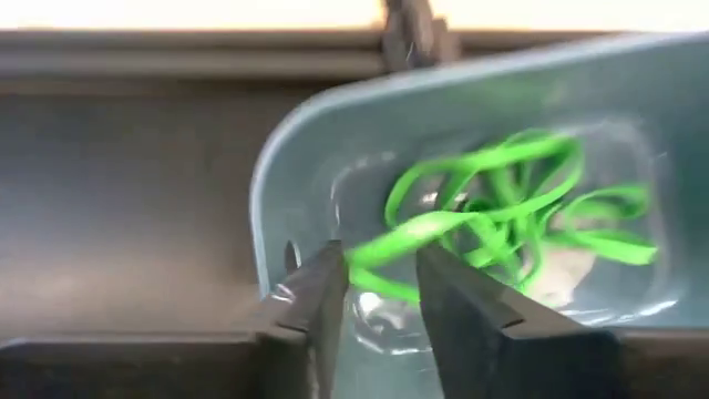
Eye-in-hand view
**Camera distance of the surface at (180, 144)?**
16.2 cm

**If I drew a straight line from the surface at (180, 144) to the surface at (121, 137), how long would it be?**
2.8 cm

**Give the depth of the surface at (121, 137) relative to the camera.**
16.4 cm

**Compare the depth of the surface at (527, 51) and the surface at (147, 181). Which is farther?**
the surface at (147, 181)

**Measure the straight-line distance from the surface at (146, 190) to the surface at (527, 51).**
17.4 cm

**What is the distance between the surface at (94, 37) and the surface at (216, 79), measured point to point?**
5.6 cm

**distance camera the surface at (146, 190)**
16.3 cm

